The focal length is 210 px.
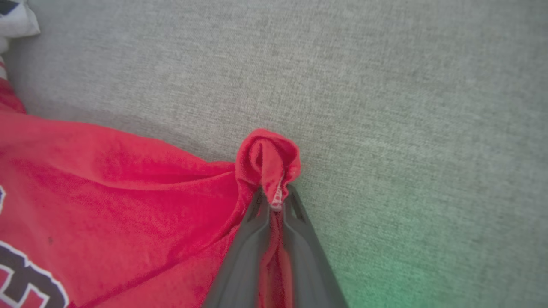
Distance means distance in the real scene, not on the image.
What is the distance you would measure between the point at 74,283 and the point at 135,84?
110 millimetres

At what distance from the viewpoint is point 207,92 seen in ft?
0.363

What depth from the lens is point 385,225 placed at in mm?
88

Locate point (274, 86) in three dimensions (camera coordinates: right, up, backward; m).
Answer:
(0.001, 0.034, -0.105)

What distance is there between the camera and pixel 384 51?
0.326 feet

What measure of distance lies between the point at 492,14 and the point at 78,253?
0.780ft

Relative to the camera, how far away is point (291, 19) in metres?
0.110

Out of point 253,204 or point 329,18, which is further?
point 329,18

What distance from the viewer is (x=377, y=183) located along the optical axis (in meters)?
0.090

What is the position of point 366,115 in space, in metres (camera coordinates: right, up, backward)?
(0.042, 0.018, -0.096)

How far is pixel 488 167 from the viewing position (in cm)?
8.5

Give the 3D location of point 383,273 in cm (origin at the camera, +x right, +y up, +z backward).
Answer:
(4.5, -4.9, -8.6)

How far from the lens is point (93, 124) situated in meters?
0.121

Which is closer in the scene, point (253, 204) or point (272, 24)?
point (253, 204)

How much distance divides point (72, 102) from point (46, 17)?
0.089m

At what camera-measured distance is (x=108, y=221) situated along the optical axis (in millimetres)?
103

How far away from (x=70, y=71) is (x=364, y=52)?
0.589 feet

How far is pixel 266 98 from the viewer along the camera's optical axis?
0.105 m

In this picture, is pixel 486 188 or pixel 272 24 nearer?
pixel 486 188

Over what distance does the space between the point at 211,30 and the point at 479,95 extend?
0.136 meters

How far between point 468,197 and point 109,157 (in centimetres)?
16.1
